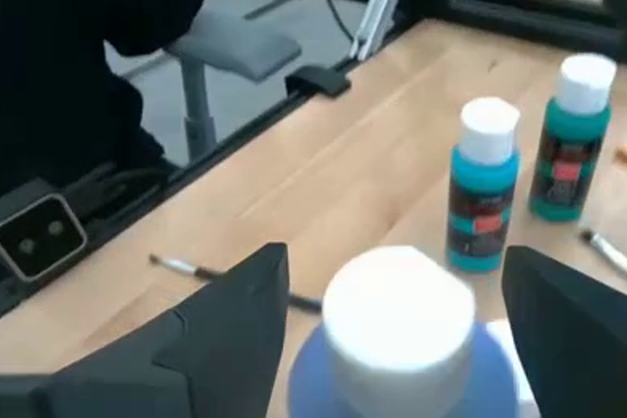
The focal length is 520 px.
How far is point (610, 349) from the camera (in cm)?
7.0
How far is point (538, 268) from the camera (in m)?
0.090
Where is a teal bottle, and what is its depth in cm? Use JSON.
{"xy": [578, 112], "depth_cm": 27.3}
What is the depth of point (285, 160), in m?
0.393
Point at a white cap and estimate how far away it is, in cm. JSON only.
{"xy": [397, 301], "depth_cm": 9.2}
